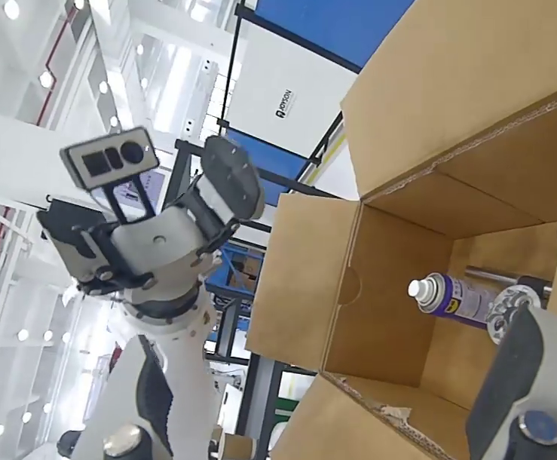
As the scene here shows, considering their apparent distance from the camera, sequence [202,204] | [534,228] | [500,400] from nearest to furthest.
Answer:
1. [500,400]
2. [202,204]
3. [534,228]

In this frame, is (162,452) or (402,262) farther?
(402,262)

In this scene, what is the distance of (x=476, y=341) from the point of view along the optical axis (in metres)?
0.384

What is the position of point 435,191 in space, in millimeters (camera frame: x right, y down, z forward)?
(155, -38, 355)

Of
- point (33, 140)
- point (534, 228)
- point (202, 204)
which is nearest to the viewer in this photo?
point (202, 204)

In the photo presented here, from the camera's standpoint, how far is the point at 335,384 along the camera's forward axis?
379mm

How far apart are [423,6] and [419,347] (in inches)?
14.46

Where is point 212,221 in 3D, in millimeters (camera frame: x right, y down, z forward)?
(-47, -3, 271)

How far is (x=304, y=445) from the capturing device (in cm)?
34.8

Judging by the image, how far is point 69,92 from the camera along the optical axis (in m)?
4.581

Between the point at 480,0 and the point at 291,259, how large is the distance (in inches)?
13.21

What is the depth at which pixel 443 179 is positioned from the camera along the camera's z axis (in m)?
0.326

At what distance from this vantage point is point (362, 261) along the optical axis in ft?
1.470

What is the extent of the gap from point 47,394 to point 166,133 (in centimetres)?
389.6

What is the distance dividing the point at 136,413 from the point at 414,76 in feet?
1.064

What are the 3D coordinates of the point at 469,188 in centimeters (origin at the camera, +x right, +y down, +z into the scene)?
(17.6, -3.9, 32.5)

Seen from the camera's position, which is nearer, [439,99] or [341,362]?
[439,99]

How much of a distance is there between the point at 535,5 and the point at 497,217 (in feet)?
0.730

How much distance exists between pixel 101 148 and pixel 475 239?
41.9 centimetres

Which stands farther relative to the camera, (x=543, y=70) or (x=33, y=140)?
(x=33, y=140)

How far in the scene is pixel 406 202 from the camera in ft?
1.323

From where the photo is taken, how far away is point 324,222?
481mm

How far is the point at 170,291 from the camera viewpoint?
0.304 meters
